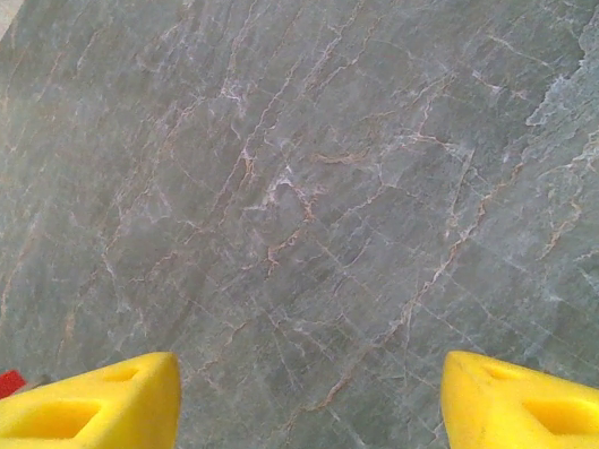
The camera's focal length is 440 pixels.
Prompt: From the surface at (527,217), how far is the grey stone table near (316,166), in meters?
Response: Straight line: 0.096 metres.

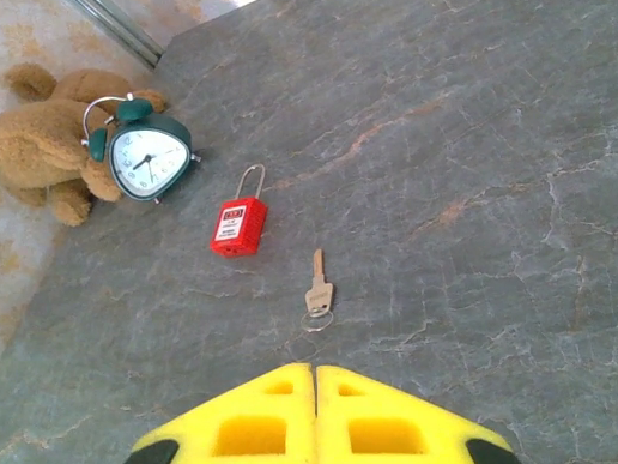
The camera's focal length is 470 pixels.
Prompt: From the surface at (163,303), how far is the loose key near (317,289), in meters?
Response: Straight line: 0.176 metres.

